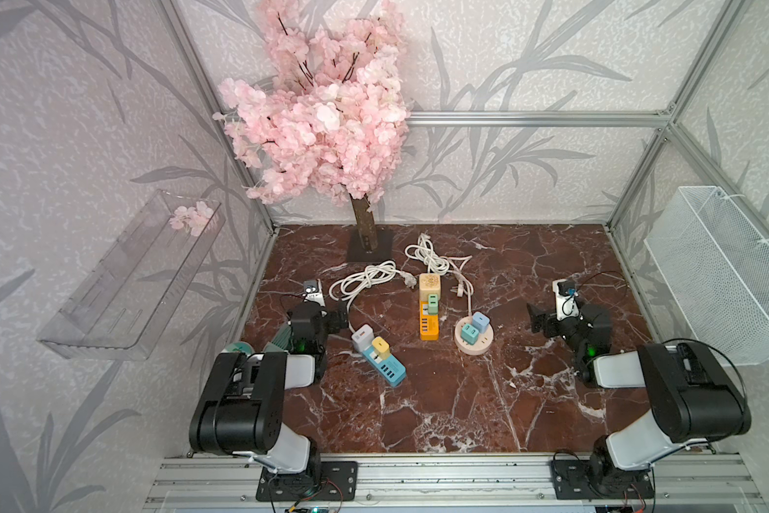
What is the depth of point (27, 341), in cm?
51.9
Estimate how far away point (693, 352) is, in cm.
51.4
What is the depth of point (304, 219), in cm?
126.1
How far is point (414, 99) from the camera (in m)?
0.940
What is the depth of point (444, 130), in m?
1.015
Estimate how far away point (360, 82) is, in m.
0.673
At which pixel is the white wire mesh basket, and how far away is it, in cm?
(747, 311), 61.7 cm
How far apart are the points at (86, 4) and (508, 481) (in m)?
1.179
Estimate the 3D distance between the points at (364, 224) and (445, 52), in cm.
49.5
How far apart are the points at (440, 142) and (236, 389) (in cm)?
80.3
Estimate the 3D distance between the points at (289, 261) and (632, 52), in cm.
108.6
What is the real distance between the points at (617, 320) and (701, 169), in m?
0.428
